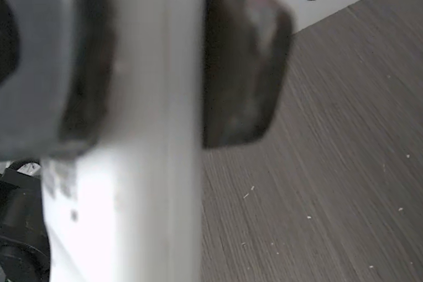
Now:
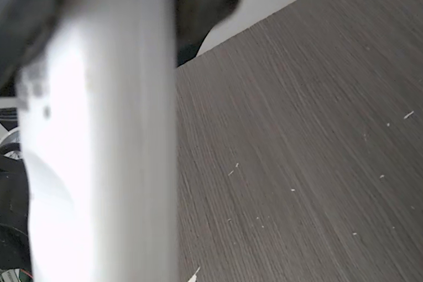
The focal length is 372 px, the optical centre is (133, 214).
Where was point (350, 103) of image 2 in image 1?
[369, 131]
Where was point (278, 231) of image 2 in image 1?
[293, 259]
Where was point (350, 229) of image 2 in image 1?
[367, 261]
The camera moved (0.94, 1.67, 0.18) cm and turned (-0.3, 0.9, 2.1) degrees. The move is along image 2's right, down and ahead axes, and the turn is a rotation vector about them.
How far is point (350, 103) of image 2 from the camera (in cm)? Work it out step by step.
Same point in image 1: (369, 131)
Lens distortion: small, but non-square pixels can throw off triangulation
Estimated depth: about 37.9 cm
